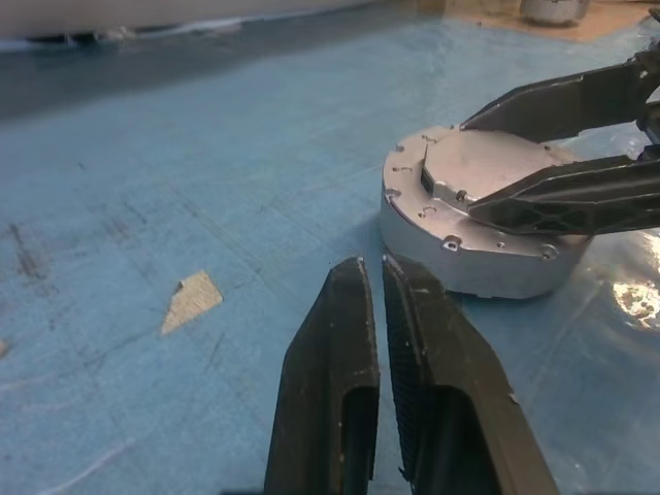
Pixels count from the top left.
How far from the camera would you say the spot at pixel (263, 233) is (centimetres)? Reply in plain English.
The camera sees the spot at pixel (263, 233) at a depth of 21 cm.

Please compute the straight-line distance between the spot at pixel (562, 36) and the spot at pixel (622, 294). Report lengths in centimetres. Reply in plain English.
Going straight from the spot at pixel (562, 36) to the spot at pixel (622, 294) covers 51 cm.

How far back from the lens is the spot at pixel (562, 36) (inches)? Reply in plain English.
Measured from the camera, the spot at pixel (562, 36) is 21 in away.

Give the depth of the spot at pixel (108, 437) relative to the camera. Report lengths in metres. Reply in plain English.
The distance between the lens and the spot at pixel (108, 437) is 0.13 m.

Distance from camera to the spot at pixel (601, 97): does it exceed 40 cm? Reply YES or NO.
NO

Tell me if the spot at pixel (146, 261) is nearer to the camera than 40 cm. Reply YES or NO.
YES

